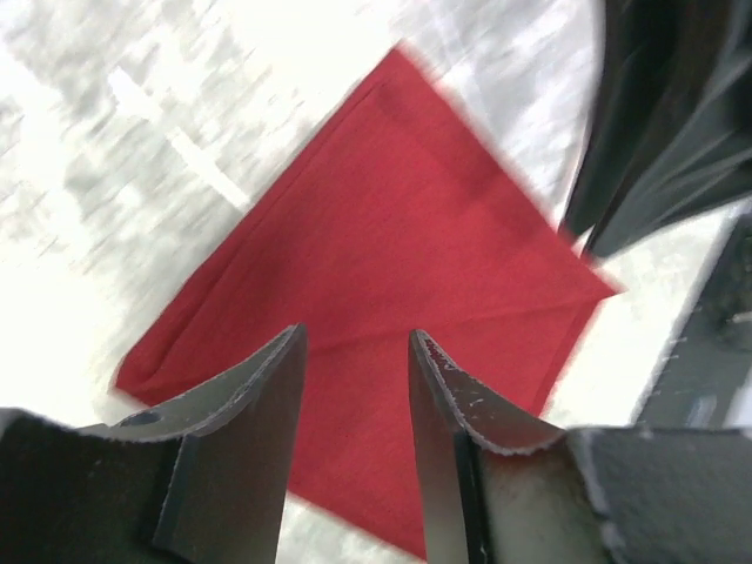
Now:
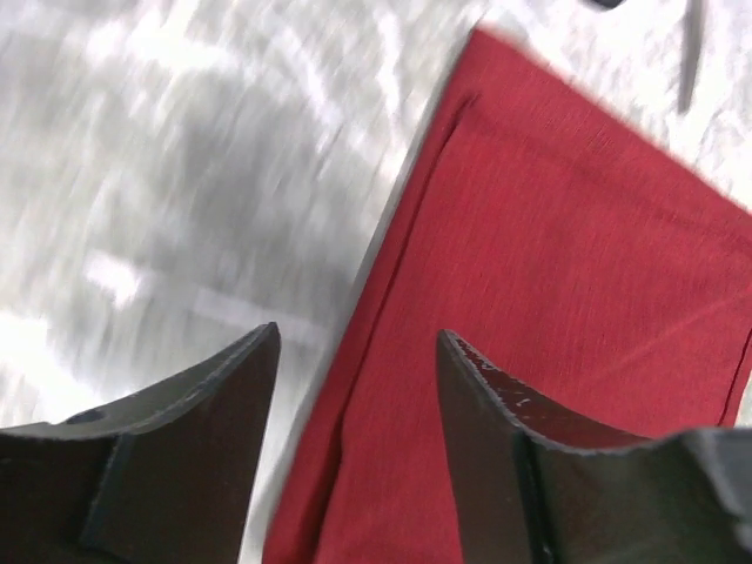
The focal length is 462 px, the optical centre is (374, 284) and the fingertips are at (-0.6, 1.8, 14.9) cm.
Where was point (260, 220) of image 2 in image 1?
[245, 112]
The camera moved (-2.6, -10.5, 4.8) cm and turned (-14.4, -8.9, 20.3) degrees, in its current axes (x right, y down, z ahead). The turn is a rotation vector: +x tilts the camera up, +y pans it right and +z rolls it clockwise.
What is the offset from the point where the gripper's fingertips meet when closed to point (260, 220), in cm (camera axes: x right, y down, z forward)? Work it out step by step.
Match in image 1: (245, 112)
Lens distortion: small
Corrected for the turn = (245, 112) rotated by (14.4, 8.9, -20.3) degrees = (232, 27)
Disparity in y = 27 - 220 = -193 px
Pixels from centre = 27 - 284 = -257 px
Depth = (focal length * move down - pixels from centre * move ahead) / disparity = (462 * (-10.5) - (-257) * 4.8) / (-193) = (-4851 - (-1233.6)) / (-193) = -3617.4 / (-193) = 18.7 cm
Right of the camera = (x - centre x) * depth / focal length = (260 - 374) * 18.7 / 462 = -4.6 cm
Down from the camera = (y - centre y) * depth / focal length = (220 - 284) * 18.7 / 462 = -2.6 cm
Offset = (right, down, depth) - fingertips = (-4.6, -2.6, 18.7) - (-0.6, 1.8, 14.9) = (-4.0, -4.4, 3.8) cm
If I closed now, would that point be between the fingertips? no
